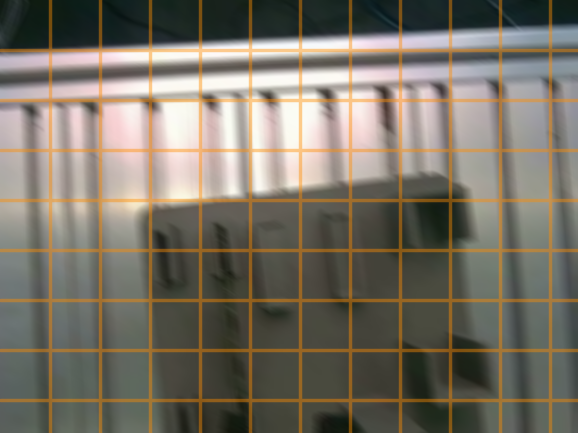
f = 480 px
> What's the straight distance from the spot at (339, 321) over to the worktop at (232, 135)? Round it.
6 in
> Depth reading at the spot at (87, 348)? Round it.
12 in
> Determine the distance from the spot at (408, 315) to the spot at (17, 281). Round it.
10 in
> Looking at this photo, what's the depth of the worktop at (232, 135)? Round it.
13 in
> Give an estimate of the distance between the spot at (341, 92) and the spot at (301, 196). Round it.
3 in
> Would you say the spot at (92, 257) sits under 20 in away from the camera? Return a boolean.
true
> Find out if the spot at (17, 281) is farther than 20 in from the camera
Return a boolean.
false
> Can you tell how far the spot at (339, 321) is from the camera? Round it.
12 in
